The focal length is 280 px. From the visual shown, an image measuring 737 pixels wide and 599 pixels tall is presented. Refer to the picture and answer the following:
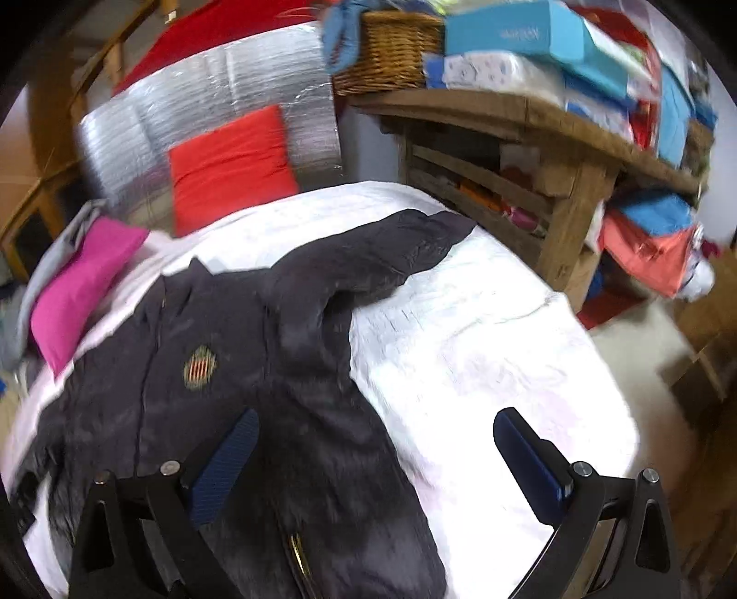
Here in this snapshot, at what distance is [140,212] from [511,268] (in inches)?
49.24

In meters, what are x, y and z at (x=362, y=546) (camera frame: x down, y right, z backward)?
(0.153, -0.006, -0.149)

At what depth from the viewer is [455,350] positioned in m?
0.291

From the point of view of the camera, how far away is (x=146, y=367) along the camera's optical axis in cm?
27.7

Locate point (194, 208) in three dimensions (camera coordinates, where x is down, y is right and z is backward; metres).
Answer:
(-0.341, -0.530, -0.673)

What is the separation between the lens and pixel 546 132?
0.259 metres

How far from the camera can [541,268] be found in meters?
0.521

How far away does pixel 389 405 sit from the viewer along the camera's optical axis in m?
0.249

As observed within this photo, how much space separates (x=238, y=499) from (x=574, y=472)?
0.221 m

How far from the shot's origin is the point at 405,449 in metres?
0.219

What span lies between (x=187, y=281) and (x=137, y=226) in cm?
84.4

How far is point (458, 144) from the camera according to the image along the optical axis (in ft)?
2.637

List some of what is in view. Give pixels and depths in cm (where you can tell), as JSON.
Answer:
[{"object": "wicker basket", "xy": [387, 51]}, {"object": "bed", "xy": [484, 332], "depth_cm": 30.6}, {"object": "wooden shelf", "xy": [566, 178], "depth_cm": 33.8}]

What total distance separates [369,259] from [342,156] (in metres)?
0.839

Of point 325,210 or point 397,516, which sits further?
point 325,210

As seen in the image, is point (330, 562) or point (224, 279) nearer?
point (330, 562)

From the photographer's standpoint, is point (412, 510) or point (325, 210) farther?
point (325, 210)

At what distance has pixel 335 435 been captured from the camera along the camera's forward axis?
20.6 cm
